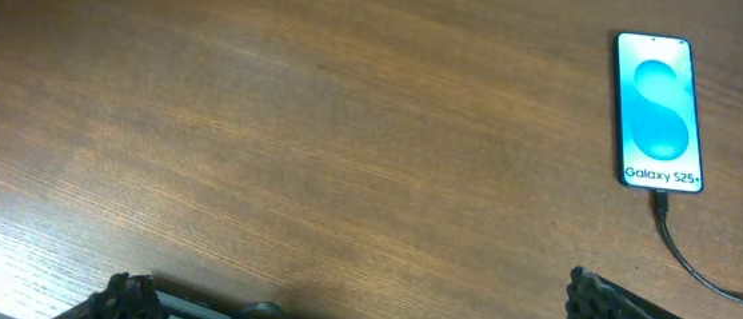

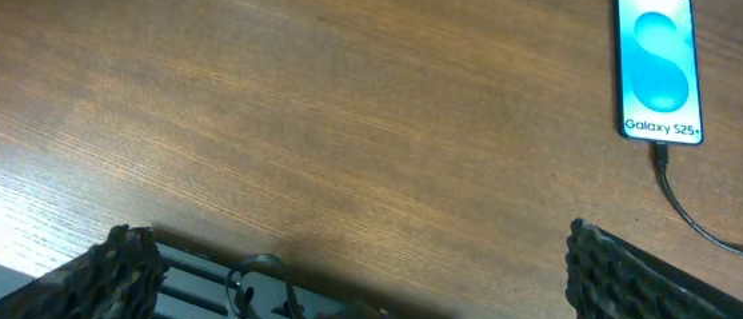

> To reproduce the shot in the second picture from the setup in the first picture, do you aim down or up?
Down
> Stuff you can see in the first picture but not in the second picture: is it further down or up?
Up
